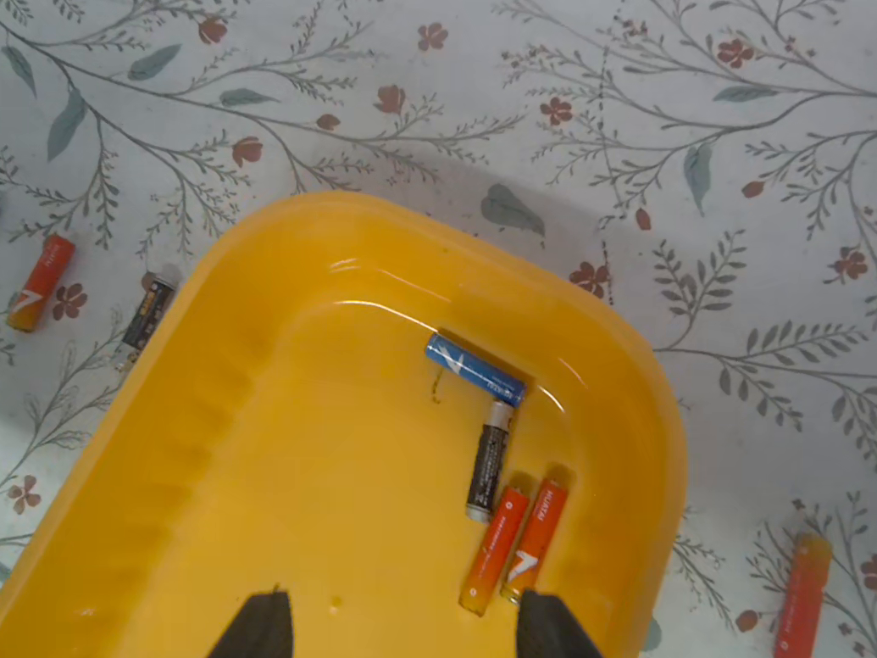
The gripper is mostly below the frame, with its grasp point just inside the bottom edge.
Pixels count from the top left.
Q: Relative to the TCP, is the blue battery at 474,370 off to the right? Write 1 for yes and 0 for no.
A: 1
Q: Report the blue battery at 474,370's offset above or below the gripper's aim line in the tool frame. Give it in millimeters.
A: It's 37 millimeters down in the gripper's frame.
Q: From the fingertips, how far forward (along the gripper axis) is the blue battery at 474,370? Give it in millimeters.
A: The blue battery at 474,370 is 134 millimeters ahead.
